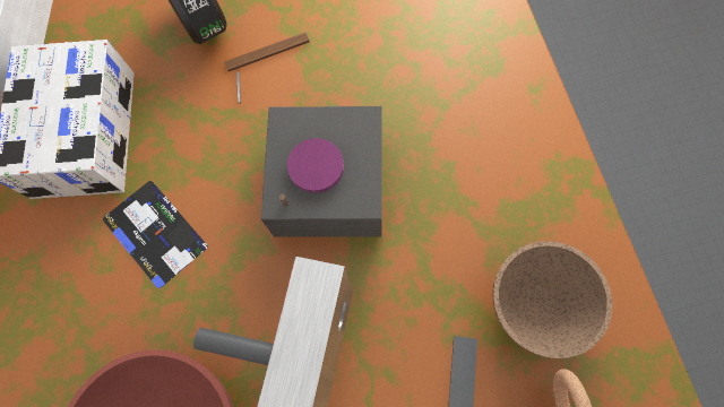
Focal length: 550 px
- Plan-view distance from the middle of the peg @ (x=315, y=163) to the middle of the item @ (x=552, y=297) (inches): 8.1
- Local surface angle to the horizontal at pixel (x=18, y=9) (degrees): 90
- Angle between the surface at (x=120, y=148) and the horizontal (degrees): 90
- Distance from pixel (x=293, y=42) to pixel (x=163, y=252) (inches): 9.2
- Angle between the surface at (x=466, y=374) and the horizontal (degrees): 0
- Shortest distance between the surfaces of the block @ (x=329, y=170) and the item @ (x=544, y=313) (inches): 3.8
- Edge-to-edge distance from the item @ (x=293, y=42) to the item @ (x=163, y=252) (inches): 5.0
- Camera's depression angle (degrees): 71
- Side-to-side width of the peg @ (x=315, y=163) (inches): 1.7
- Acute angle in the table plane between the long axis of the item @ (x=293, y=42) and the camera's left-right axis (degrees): 22
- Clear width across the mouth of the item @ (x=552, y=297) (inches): 3.1
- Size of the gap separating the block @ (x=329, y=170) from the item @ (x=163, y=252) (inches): 2.3
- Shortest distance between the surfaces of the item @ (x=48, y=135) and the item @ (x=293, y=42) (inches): 3.5
